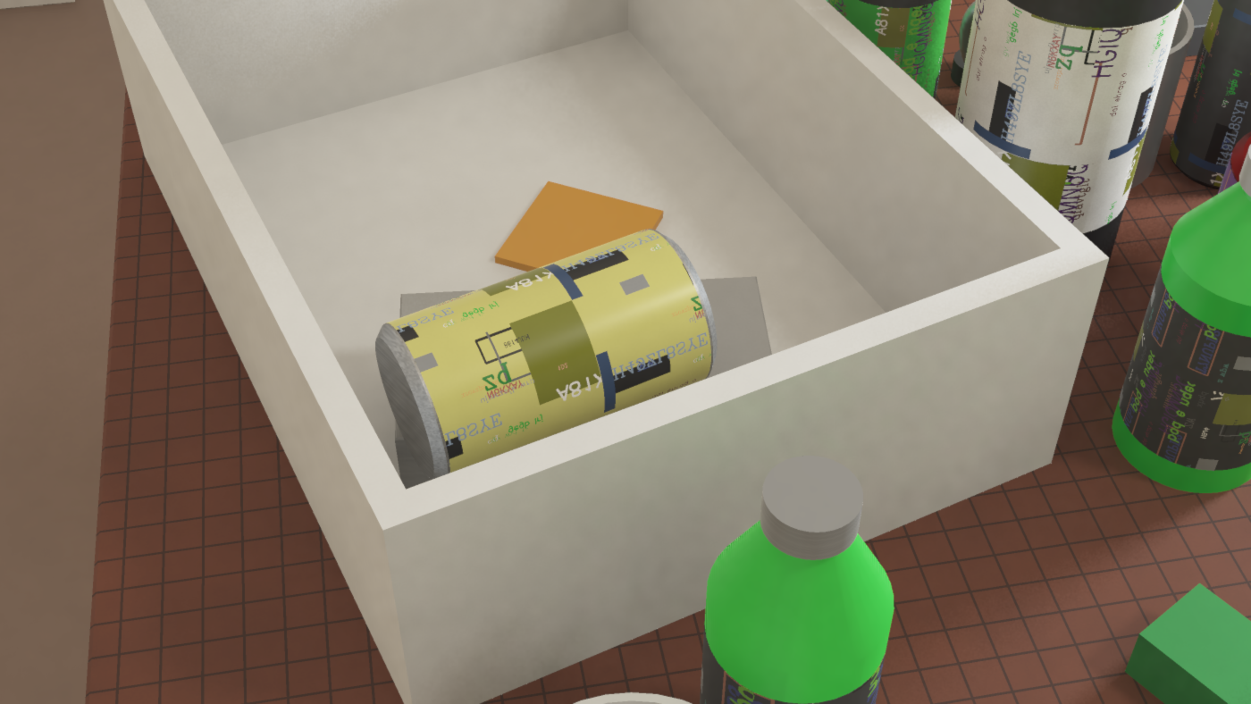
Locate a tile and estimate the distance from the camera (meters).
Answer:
[571,226], 0.805 meters

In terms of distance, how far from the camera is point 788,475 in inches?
18.82

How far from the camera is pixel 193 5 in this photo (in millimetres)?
801

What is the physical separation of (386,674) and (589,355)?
0.150 metres

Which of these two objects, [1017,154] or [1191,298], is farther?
[1017,154]

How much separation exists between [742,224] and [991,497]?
0.205 meters

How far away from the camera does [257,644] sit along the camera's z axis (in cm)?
63.2

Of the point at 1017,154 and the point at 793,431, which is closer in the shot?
the point at 793,431

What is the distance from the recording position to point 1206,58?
800 mm

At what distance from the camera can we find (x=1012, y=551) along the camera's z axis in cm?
66.6

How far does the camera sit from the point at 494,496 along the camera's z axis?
536mm

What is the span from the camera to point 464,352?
1.930 feet

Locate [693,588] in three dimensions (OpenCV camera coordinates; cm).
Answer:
(2.7, 9.4, 63.1)

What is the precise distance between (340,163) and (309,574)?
0.274m

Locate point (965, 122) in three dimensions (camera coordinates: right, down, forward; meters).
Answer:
(0.160, -0.108, 0.745)

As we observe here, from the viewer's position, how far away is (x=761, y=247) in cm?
80.0

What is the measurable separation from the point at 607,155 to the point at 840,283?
15.5cm

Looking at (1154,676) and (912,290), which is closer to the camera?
(1154,676)
